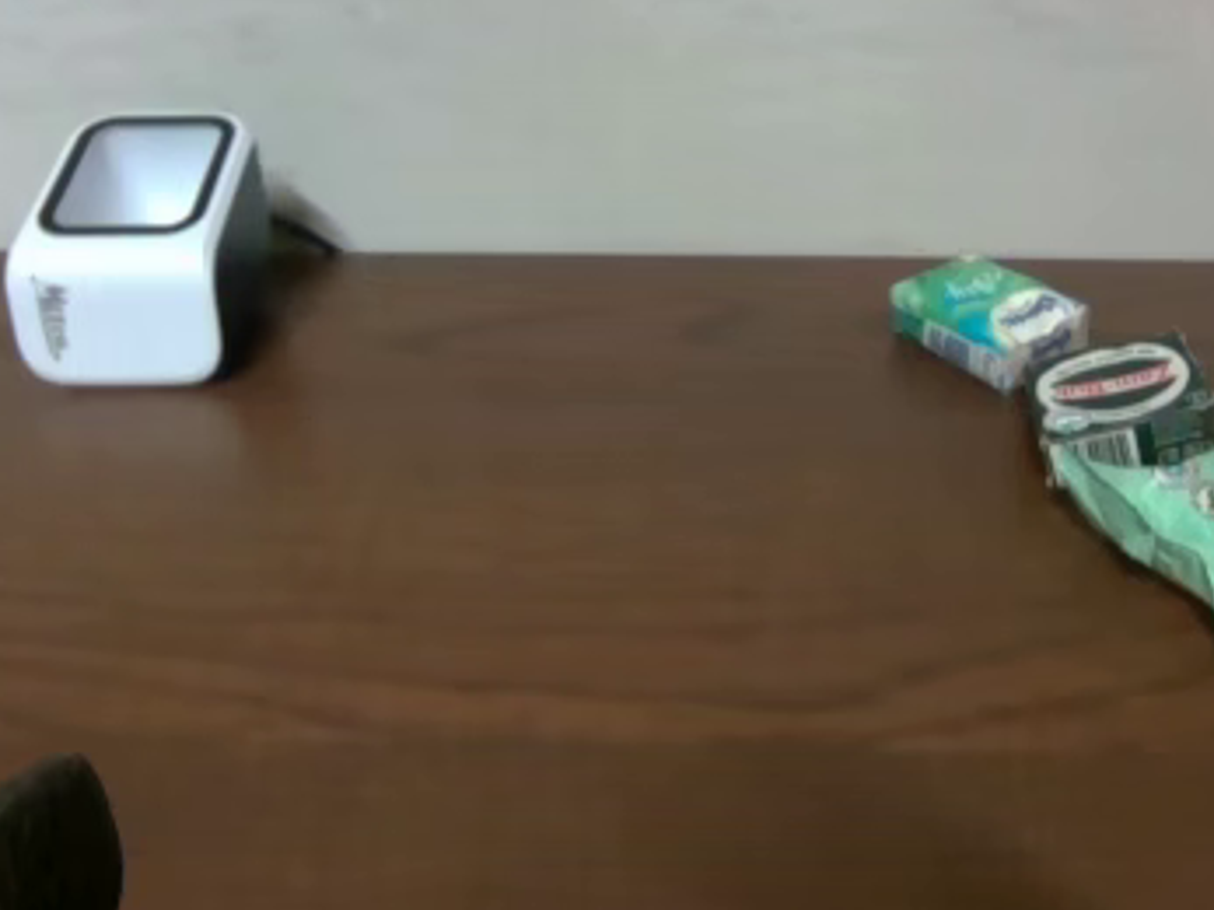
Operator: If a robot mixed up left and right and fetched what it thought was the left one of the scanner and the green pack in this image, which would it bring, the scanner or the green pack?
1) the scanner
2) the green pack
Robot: 2
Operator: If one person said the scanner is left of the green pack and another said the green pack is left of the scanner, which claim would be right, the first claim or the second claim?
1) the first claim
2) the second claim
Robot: 1
